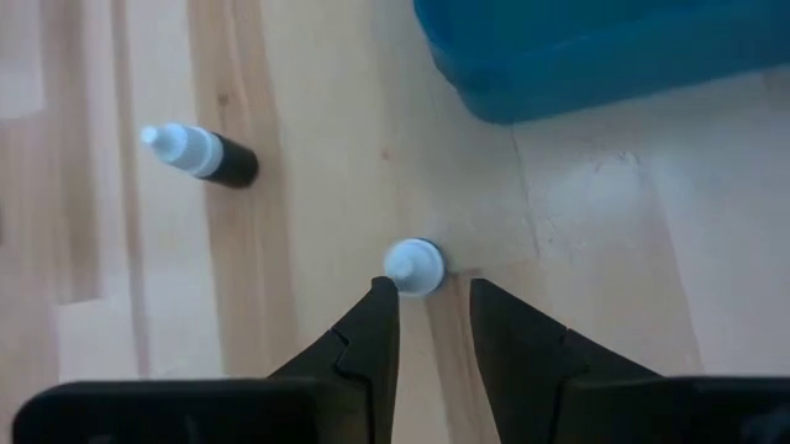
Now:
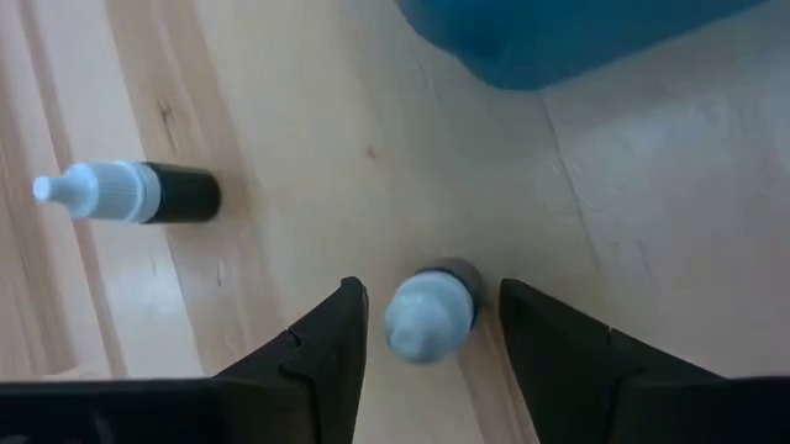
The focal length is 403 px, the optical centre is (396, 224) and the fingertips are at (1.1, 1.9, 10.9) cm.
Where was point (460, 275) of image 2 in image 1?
[436, 252]
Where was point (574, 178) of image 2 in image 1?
[530, 194]
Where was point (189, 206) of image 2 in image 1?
[236, 172]
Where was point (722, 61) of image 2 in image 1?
[639, 129]
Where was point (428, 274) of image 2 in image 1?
[418, 237]
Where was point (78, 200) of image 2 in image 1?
[169, 149]
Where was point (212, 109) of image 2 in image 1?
[263, 101]
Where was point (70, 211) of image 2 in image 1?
[160, 156]
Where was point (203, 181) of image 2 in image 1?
[249, 156]
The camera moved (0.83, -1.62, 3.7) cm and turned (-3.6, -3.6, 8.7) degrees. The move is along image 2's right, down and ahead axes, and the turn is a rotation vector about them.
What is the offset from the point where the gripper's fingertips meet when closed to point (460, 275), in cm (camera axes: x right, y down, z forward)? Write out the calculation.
Match in image 1: (436, 252)
Lens distortion: small
With the camera's turn undone = (436, 252) rotated by (3.6, 3.6, -8.7) degrees = (463, 219)
Parallax in y = 219 - 275 = -56 px
Pixels from centre = 219 - 224 = -5 px
Depth = (focal length * move down - pixels from centre * move ahead) / parallax = (403 * (-1.62) - (-5) * 3.7) / (-56) = (-652.86 - (-18.5)) / (-56) = -634.36 / (-56) = 11.3 cm
Right of the camera = (x - centre x) * depth / focal length = (460 - 396) * 11.3 / 403 = 1.8 cm
Down from the camera = (y - centre y) * depth / focal length = (275 - 224) * 11.3 / 403 = 1.4 cm
Offset = (right, down, depth) - fingertips = (1.8, 1.4, 11.3) - (1.1, 1.9, 10.9) = (0.7, -0.5, 0.4) cm
Between the fingers? maybe
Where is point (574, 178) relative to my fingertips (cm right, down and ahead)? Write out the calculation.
Match in image 1: (530, 194)
Lens distortion: small
With the camera's turn undone = (530, 194) rotated by (3.6, 3.6, -8.7) degrees = (552, 145)
Parallax in y = 145 - 178 = -33 px
Pixels from centre = 145 - 224 = -79 px
Depth = (focal length * move down - pixels from centre * move ahead) / parallax = (403 * (-1.62) - (-79) * 3.7) / (-33) = (-652.86 - (-292.3)) / (-33) = -360.56 / (-33) = 10.9 cm
Right of the camera = (x - centre x) * depth / focal length = (574 - 396) * 10.9 / 403 = 4.8 cm
Down from the camera = (y - centre y) * depth / focal length = (178 - 224) * 10.9 / 403 = -1.2 cm
Offset = (right, down, depth) - fingertips = (4.8, -1.2, 10.9) - (1.1, 1.9, 10.9) = (3.7, -3.1, 0.0) cm
Between the fingers? no
